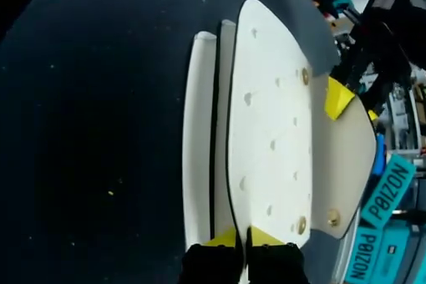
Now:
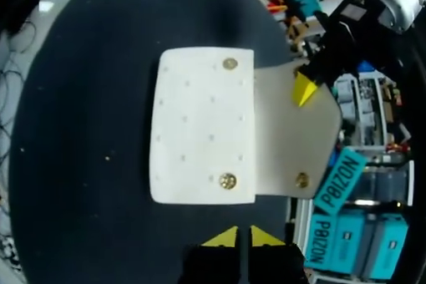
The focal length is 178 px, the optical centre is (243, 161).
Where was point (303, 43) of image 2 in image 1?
[335, 41]
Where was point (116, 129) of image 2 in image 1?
[129, 134]
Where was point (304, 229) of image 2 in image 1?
[349, 244]
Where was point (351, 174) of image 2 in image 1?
[400, 184]
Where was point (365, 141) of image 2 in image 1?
[400, 145]
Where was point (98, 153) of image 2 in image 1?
[93, 182]
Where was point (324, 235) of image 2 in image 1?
[368, 249]
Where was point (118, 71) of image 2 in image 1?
[136, 32]
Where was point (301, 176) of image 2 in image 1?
moved
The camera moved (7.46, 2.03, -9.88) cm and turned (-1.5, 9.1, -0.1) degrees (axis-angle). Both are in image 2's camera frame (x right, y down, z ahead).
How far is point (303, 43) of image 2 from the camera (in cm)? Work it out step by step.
Match in image 1: (335, 41)
Lens distortion: too large to triangulate
Estimated depth ≈ 163.5 cm
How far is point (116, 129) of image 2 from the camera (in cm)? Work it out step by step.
Match in image 1: (129, 134)
Lens distortion: too large to triangulate
Estimated depth ≈ 18.2 cm
